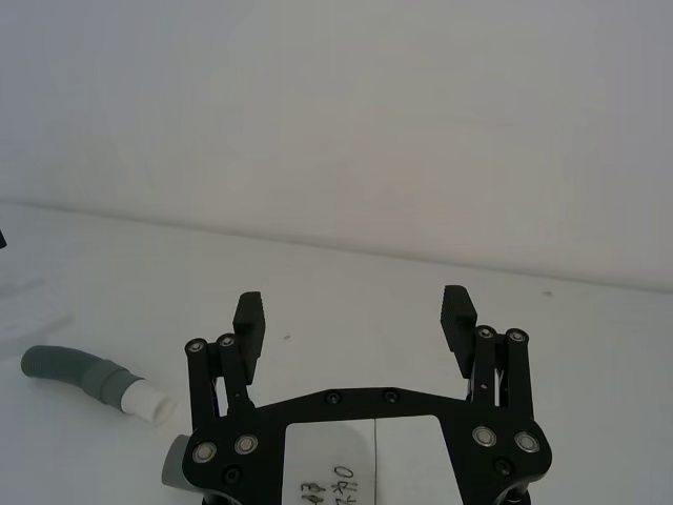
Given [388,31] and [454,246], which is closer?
[388,31]

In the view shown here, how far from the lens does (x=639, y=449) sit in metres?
0.275

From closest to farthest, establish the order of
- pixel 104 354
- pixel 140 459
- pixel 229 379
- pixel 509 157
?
pixel 229 379
pixel 140 459
pixel 104 354
pixel 509 157

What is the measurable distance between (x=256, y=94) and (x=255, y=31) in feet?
0.175

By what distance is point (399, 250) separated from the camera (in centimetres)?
44.5

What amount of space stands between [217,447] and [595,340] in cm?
36.5

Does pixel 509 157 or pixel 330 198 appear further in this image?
pixel 330 198

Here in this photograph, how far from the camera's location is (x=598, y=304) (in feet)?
1.317

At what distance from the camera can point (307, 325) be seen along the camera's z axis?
361 mm

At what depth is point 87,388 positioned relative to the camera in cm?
27.2

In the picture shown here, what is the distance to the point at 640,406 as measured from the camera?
0.304 m

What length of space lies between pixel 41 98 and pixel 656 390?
2.083 feet

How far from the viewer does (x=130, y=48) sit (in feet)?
1.283

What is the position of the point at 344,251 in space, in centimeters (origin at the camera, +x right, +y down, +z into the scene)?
(0.6, 0.0, 46.2)

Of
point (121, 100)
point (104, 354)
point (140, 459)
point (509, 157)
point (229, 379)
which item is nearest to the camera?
point (229, 379)

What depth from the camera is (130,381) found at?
0.276 m

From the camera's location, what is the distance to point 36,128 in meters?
0.456

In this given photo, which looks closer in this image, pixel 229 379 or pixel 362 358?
pixel 229 379

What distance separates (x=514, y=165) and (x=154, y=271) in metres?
0.357

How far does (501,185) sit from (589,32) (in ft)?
0.436

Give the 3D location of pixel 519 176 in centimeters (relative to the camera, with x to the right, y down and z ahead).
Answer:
(16.4, -6.9, 37.1)

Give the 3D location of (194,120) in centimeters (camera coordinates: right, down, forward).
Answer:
(-14.6, -13.4, 41.7)

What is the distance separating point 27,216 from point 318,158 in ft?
1.202
